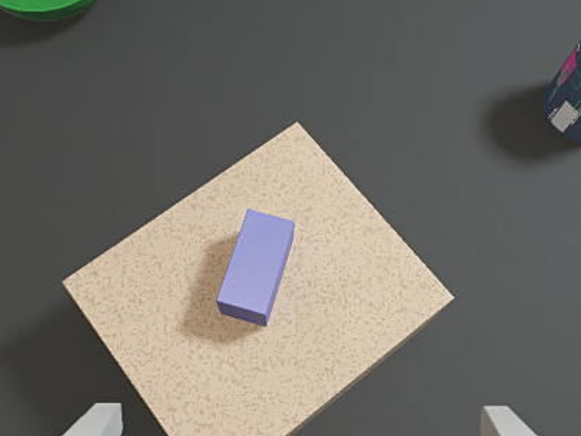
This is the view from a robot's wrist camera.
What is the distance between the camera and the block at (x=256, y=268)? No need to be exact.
16 in
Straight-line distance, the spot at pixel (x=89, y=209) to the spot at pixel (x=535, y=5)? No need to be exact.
19 in
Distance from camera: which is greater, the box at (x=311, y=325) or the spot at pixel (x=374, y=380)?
The spot at pixel (x=374, y=380)
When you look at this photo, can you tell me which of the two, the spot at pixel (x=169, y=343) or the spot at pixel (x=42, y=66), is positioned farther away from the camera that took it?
The spot at pixel (x=42, y=66)
